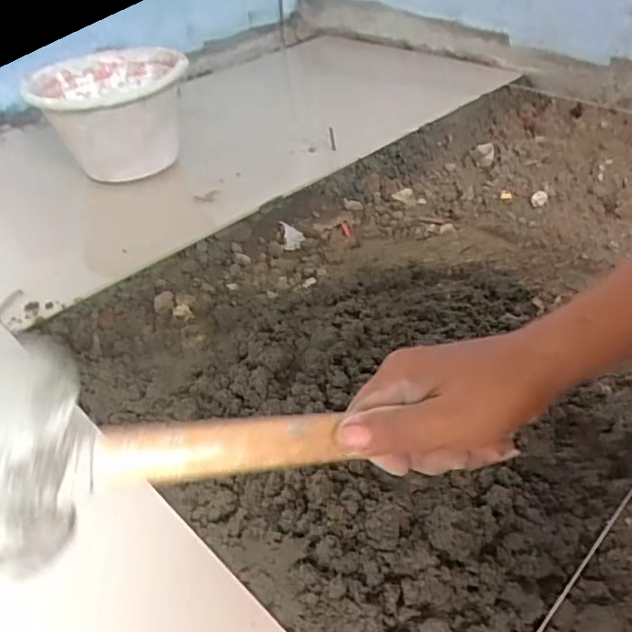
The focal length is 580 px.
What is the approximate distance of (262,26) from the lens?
1.31 meters

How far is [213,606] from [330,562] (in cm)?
11.0

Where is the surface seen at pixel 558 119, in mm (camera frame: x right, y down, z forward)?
(475, -384, 1132)

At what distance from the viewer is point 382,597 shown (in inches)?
16.28

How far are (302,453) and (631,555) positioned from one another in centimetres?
32.9

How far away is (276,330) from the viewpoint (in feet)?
2.07

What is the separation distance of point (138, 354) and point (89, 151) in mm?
348

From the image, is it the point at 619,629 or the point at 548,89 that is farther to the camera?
the point at 548,89

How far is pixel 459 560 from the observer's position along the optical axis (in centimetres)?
41.5

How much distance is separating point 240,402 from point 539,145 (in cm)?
77.5

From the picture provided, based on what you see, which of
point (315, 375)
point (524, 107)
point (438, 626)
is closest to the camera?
point (438, 626)

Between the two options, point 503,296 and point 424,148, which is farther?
point 424,148

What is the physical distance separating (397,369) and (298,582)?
0.20m

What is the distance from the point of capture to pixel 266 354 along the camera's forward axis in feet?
1.95

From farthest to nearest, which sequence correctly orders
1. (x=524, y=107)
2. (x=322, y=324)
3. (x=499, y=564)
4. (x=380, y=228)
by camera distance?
(x=524, y=107)
(x=380, y=228)
(x=322, y=324)
(x=499, y=564)

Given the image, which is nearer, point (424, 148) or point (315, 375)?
point (315, 375)

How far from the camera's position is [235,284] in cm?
76.5

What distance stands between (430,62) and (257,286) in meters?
0.78

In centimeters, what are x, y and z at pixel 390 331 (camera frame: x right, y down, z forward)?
(7.7, 1.6, 60.4)

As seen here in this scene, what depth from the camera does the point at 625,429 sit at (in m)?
0.51

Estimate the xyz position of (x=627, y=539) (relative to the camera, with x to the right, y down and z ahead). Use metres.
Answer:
(0.256, 0.183, 0.474)

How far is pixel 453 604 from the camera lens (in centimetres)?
41.2

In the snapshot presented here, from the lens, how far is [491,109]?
3.736ft
